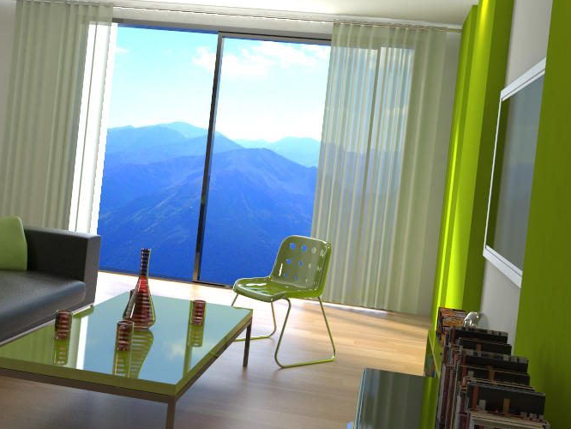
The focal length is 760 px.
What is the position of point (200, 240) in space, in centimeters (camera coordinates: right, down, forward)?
(-82, 25, 731)

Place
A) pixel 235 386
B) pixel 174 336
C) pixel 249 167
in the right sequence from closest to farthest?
pixel 174 336
pixel 235 386
pixel 249 167

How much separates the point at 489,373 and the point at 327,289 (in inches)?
202

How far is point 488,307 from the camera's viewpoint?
4175mm

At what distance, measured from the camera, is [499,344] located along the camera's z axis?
2.18 metres

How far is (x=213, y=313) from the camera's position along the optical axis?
4370 millimetres

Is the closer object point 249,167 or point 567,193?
point 567,193

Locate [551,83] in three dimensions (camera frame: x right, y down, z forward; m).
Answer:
(0.88, -0.43, 2.52)

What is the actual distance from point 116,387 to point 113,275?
14.4 ft

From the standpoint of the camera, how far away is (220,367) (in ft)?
14.9

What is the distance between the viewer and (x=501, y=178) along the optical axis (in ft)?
13.0

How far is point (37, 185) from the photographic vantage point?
7335 mm

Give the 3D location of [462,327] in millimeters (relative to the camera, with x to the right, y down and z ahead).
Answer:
(519, 329, 2275)

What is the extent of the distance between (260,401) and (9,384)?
1269mm

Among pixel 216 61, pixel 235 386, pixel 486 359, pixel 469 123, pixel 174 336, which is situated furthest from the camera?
pixel 216 61

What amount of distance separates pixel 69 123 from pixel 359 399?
18.6 ft

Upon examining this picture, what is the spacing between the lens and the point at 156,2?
7.08 meters

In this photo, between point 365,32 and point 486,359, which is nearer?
point 486,359

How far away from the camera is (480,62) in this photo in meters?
4.89

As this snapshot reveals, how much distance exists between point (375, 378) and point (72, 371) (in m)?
1.25

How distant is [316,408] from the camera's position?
3.99m

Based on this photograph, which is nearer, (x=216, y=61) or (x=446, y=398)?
(x=446, y=398)

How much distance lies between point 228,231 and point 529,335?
11153mm
